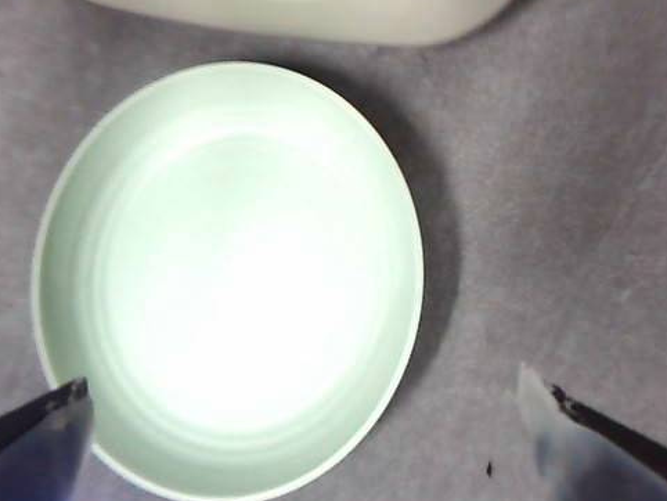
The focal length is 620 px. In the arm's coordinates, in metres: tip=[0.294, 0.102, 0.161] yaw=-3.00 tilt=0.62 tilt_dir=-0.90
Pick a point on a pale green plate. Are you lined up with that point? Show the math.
Pale green plate: at (227, 263)
Where the gripper would land if it went straight down: (424, 385)
Gap right in the picture: about -0.094 m
Gap up in the picture: about 0.058 m
Picture right, in the arm's axes = (cos(yaw), sin(yaw)) = (cos(-3.00), sin(-3.00)) = (-0.990, -0.141)
Picture up, in the arm's axes = (-sin(yaw), cos(yaw)) = (0.141, -0.990)
Move = gap right * picture right + gap up * picture up = -0.094 * (-0.990, -0.141) + 0.058 * (0.141, -0.990) = (0.101, -0.044) m
New position = tip + move = (0.294, 0.102) + (0.101, -0.044) = (0.395, 0.058) m
Length of the move = sqrt(0.101^2 + (-0.044)^2) = 0.110 m
Lined up (within 0.02 m)? 0.110 >= 0.02, so no
